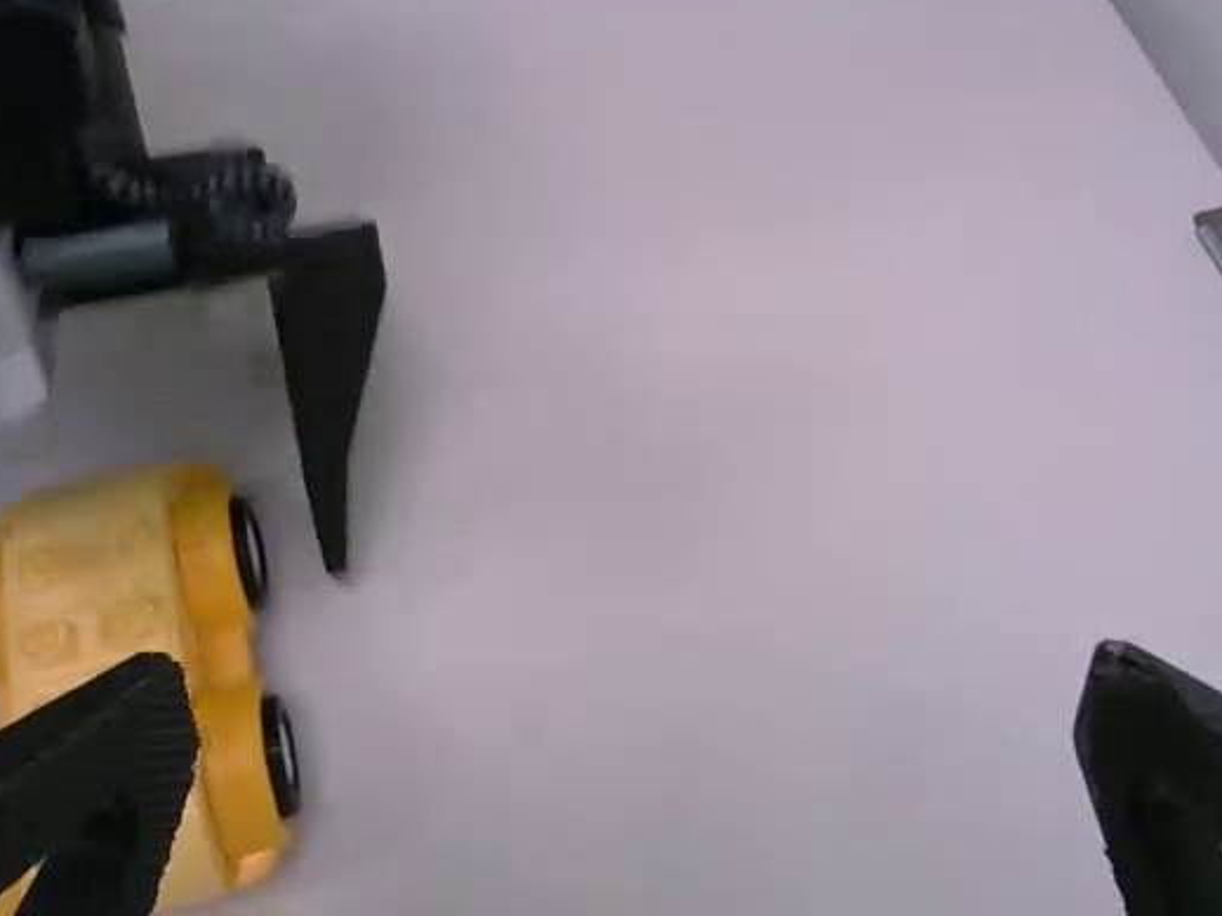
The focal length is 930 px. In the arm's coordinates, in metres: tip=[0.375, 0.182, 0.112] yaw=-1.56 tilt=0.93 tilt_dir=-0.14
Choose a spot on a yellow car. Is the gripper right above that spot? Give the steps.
Yellow car: pixel (114, 568)
Going straight down, the gripper lands at: (516, 773)
Error right in the image ≈ -0.091 m
Error up in the image ≈ 0.037 m
Image right, in the arm's axes = (cos(yaw), sin(yaw)) = (cos(-1.56), sin(-1.56)) = (0.011, -1.000)
Image up, in the arm's axes = (-sin(yaw), cos(yaw)) = (1.000, 0.011)
Move = error right · image right + error up · image up = -0.091 · (0.011, -1.000) + 0.037 · (1.000, 0.011) = (0.036, 0.091) m
Goal = tip + move = (0.375, 0.182) + (0.036, 0.091) = (0.411, 0.273) m
Length of the move = √(0.036² + 0.091²) = 0.098 m
Lined up (within 0.02 m)? 0.098 ≥ 0.02, so no
